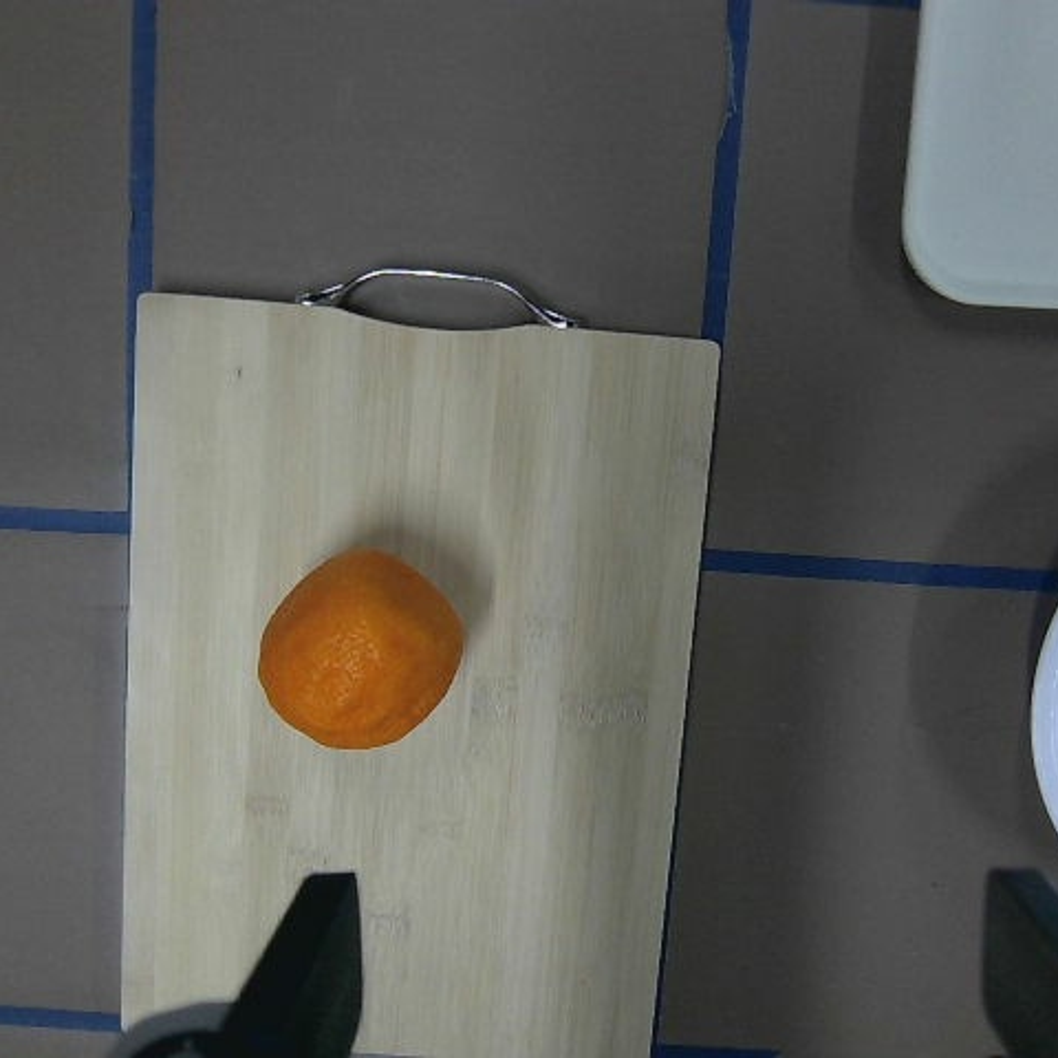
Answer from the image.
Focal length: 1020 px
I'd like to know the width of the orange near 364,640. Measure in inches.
~2.9 in
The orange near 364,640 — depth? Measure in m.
~0.377 m
